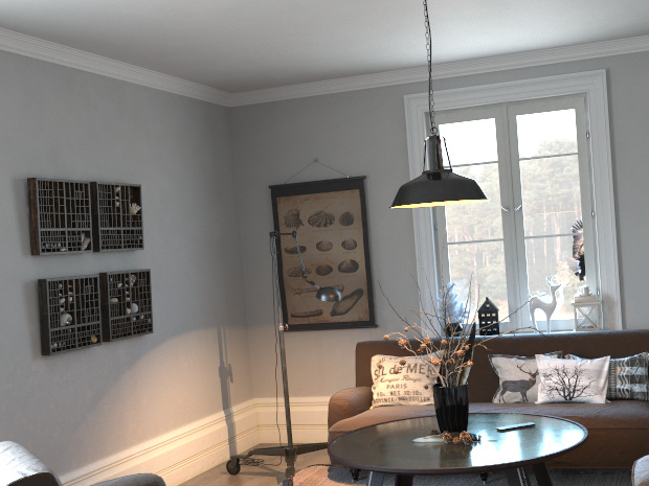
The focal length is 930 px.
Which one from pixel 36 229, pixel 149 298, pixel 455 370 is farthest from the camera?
pixel 149 298

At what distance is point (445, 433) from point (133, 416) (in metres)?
2.19

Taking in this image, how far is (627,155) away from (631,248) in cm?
64

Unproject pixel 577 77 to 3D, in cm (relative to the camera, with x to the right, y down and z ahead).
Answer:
(174, -113, 635)

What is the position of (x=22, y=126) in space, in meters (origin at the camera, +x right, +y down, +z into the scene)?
(-1.61, -0.62, 5.11)

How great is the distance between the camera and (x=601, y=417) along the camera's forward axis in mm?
5125

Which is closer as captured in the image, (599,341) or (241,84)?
(599,341)

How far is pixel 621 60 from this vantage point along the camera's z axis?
6.26m

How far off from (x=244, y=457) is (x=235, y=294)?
145 centimetres

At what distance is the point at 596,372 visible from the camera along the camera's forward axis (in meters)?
5.48

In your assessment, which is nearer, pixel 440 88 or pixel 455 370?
pixel 455 370

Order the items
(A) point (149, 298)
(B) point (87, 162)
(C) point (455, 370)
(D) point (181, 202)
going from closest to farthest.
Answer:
(C) point (455, 370) → (B) point (87, 162) → (A) point (149, 298) → (D) point (181, 202)

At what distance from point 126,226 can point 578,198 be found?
3063mm

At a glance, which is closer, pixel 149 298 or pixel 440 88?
pixel 149 298

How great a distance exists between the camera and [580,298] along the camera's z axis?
6.22m

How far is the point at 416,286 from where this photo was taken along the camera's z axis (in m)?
6.83

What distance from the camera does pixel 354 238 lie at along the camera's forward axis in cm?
696

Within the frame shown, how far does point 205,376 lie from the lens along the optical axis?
6.68 m

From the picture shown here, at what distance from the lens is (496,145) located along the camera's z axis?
664cm

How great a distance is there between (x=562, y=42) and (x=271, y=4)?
2314mm

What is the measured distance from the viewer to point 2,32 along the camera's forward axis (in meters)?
4.94

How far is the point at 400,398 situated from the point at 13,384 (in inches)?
94.4

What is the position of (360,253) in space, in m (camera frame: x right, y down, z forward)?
(0.27, 0.08, 6.94)
